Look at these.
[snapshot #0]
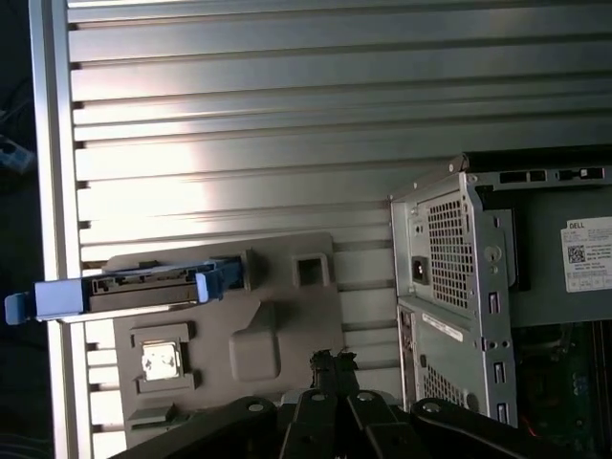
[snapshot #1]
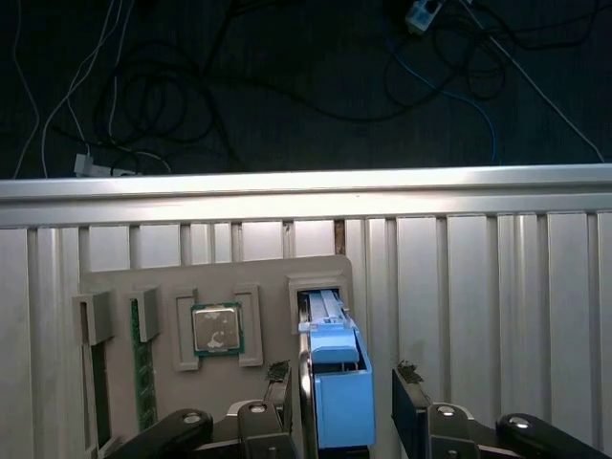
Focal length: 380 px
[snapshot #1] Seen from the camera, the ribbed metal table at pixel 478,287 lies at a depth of 0.29m.
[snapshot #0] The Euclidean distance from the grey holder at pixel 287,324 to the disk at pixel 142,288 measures 0.18m.
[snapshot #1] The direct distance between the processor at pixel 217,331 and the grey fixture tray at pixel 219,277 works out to 0.04m.
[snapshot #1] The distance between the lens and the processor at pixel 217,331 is 0.27m.
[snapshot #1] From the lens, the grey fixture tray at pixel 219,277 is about 0.28m away.
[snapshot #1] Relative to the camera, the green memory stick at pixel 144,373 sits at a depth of 0.27m.
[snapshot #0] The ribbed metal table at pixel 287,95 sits 0.38m from the camera.
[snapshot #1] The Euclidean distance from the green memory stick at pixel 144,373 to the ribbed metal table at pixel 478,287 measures 0.26m.
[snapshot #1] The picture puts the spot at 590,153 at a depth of 1.11m.
